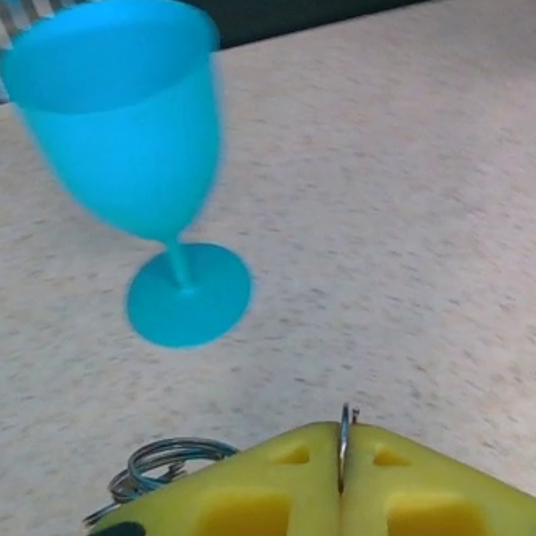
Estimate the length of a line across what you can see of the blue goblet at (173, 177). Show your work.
True size ≈ 18.1 cm
Endpoints: (81, 4), (245, 310)
Apparent size = sqrt((245 - 81)^2 + (310 - 4)^2) = 347 px
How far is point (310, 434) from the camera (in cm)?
8.5
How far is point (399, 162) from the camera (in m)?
0.440
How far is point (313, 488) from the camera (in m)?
0.072
